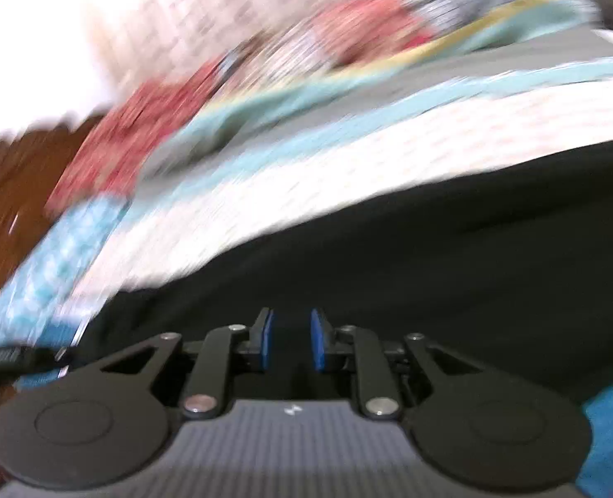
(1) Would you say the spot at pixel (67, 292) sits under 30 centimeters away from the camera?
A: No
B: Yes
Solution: A
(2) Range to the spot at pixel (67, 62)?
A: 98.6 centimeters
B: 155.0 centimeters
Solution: A
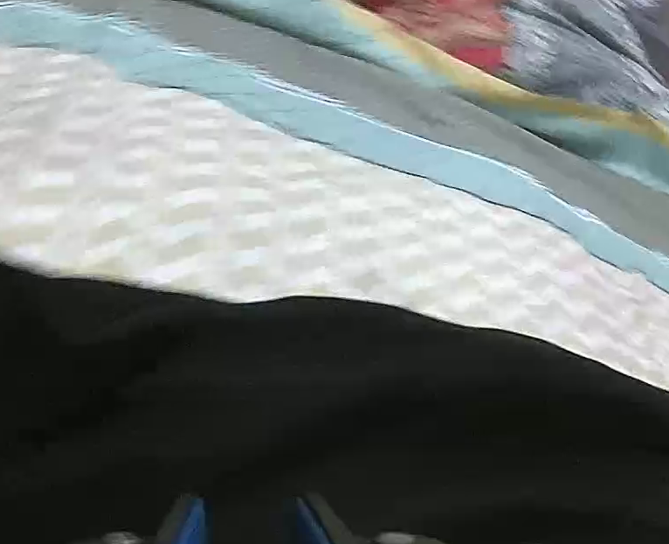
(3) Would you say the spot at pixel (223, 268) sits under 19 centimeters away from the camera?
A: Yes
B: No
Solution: B
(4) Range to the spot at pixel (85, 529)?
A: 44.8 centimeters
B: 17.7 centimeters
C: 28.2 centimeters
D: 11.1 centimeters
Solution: B
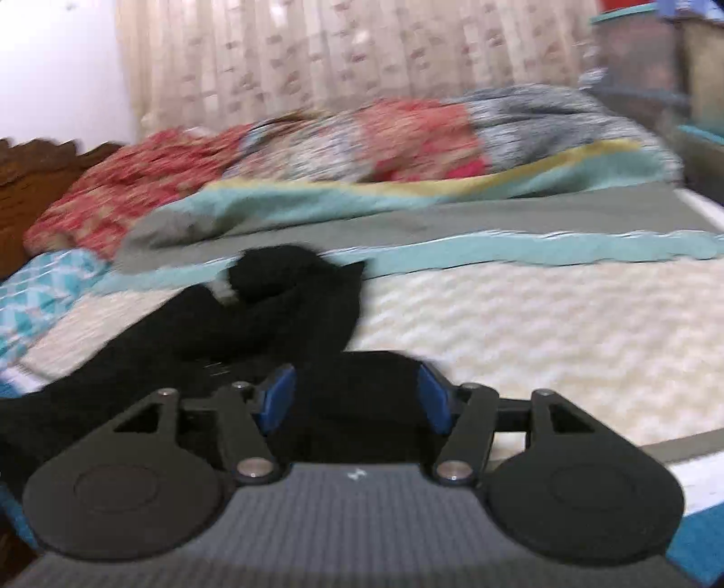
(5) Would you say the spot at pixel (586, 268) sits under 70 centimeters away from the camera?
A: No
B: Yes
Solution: B
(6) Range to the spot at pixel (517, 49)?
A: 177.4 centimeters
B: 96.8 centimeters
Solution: B
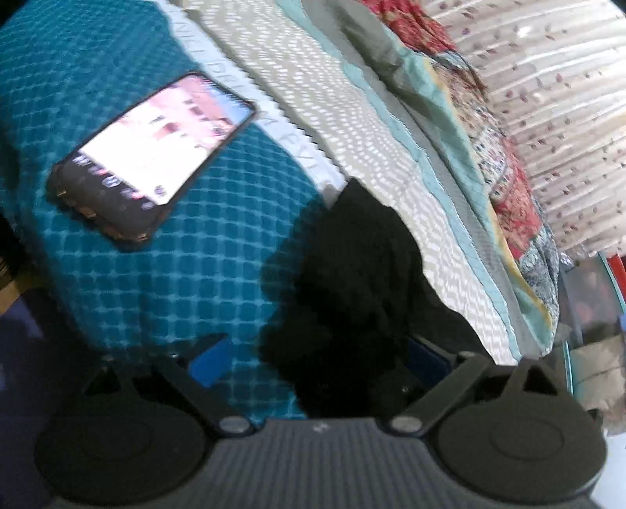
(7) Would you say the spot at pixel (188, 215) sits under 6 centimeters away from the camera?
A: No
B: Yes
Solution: A
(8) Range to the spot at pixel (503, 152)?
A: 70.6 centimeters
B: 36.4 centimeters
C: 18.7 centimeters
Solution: A
